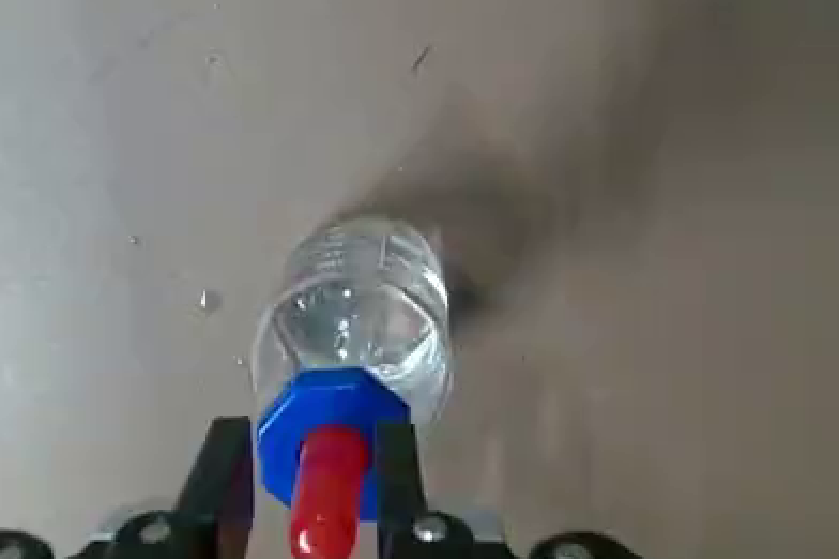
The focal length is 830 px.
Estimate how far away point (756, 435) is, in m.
0.293
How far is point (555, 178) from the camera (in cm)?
27.5
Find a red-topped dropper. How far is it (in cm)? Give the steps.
Pixel: (332, 461)
Endpoints: (293, 492), (358, 503)
Apparent size = √((358 − 293)² + (503 − 492)²) = 66 px
True size ≈ 1.3 cm
Distance from the camera = focal length × true size / apparent size = 830 × 1.3 / 66 = 16.3 cm
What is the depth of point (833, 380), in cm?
28.6
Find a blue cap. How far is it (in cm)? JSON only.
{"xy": [343, 397], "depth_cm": 18.2}
